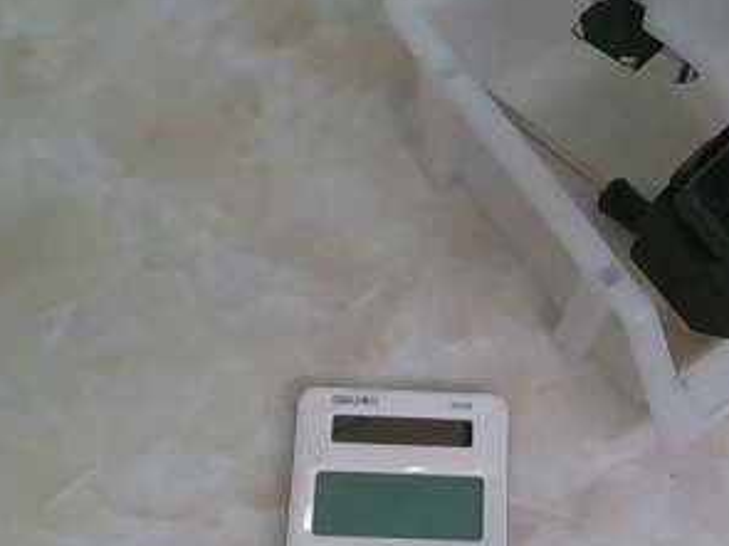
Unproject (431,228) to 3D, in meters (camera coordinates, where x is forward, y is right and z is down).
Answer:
(0.395, 0.028, -0.018)

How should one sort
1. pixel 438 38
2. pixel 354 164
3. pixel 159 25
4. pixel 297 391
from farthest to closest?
pixel 159 25
pixel 354 164
pixel 297 391
pixel 438 38

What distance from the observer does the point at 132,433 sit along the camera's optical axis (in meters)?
0.37

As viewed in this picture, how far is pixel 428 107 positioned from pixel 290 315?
0.314ft

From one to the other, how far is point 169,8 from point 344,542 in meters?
0.24

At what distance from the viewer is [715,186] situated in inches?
10.52

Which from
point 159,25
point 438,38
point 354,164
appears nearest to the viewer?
point 438,38

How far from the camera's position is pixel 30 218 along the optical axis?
1.326ft

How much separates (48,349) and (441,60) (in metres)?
0.18

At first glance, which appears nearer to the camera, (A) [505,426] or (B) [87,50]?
(A) [505,426]

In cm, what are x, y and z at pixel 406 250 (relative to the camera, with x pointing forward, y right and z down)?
(39.2, 1.8, -0.8)

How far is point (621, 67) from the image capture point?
1.366 ft

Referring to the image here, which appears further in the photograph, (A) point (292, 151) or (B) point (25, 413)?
(A) point (292, 151)

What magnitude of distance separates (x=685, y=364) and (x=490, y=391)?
0.251 ft

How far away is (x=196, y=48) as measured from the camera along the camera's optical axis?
0.43m

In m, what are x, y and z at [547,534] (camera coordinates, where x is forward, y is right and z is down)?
(0.348, 0.067, 0.096)

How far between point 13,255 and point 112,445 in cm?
8.8

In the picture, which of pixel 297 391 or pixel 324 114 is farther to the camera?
pixel 324 114

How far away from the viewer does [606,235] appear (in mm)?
388

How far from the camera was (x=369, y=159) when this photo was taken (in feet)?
1.34

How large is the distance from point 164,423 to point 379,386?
81 millimetres

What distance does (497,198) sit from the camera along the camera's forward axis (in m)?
0.37

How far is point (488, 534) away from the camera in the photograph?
0.34 m
